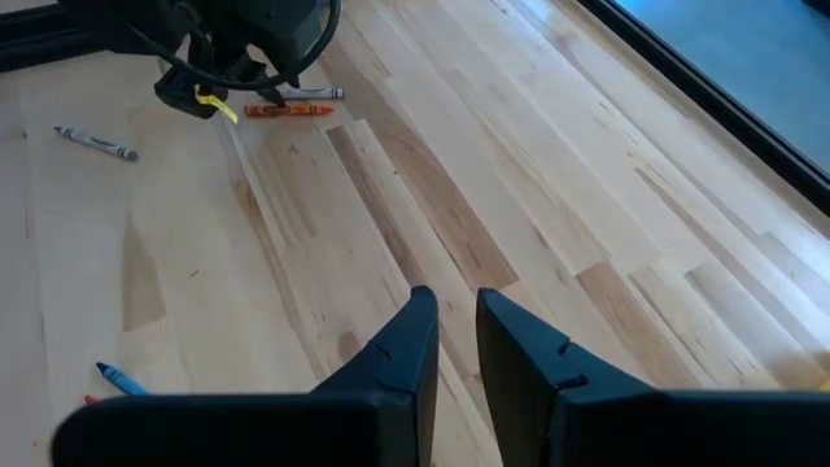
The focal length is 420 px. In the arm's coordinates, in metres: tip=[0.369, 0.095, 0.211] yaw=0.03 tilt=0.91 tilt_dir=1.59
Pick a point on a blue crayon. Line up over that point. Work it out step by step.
Blue crayon: at (122, 382)
Going straight down, the gripper lands at: (433, 422)
Offset right in the image ≈ -0.220 m
Offset up in the image ≈ 0.022 m
Image right, in the arm's axes = (cos(yaw), sin(yaw)) = (cos(0.03), sin(0.03)) = (1.000, 0.030)
Image up, in the arm's axes = (-sin(yaw), cos(yaw)) = (-0.030, 1.000)
Move = offset right * image right + offset up * image up = -0.220 * (1.000, 0.030) + 0.022 * (-0.030, 1.000) = (-0.221, 0.015) m
Goal = tip + move = (0.369, 0.095) + (-0.221, 0.015) = (0.148, 0.110) m
Distance to move = sqrt((-0.221)^2 + 0.015^2) = 0.222 m
Lined up to begin with (within 0.02 m)? 0.222 >= 0.02, so no
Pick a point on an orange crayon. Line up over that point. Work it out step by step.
Orange crayon: at (266, 110)
Going straight down, the gripper lands at: (433, 422)
Offset right in the image ≈ -0.173 m
Offset up in the image ≈ 0.295 m
Image right, in the arm's axes = (cos(yaw), sin(yaw)) = (cos(0.03), sin(0.03)) = (1.000, 0.030)
Image up, in the arm's axes = (-sin(yaw), cos(yaw)) = (-0.030, 1.000)
Move = offset right * image right + offset up * image up = -0.173 * (1.000, 0.030) + 0.295 * (-0.030, 1.000) = (-0.182, 0.290) m
Goal = tip + move = (0.369, 0.095) + (-0.182, 0.290) = (0.187, 0.385) m
Distance to move = sqrt((-0.182)^2 + 0.290^2) = 0.342 m
Lined up to begin with (within 0.02 m)? 0.342 >= 0.02, so no
